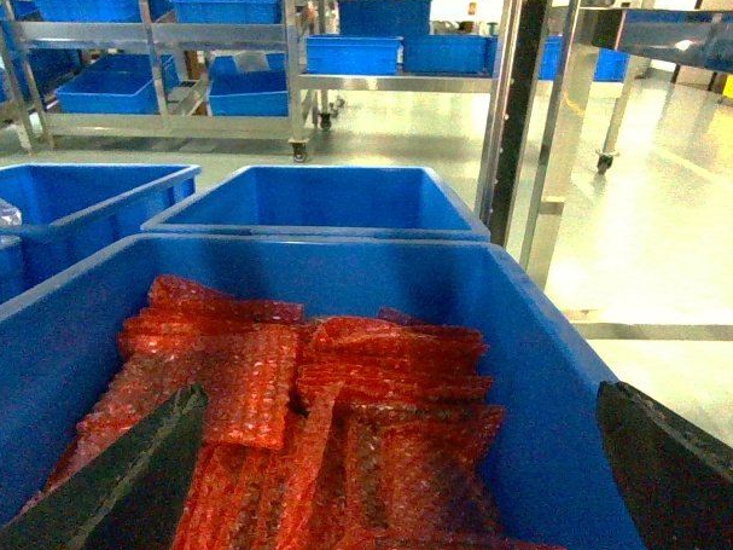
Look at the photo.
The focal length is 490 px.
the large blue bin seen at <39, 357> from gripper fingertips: 29.7 cm
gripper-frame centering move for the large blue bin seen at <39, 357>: left by 21.4 cm, then down by 12.0 cm
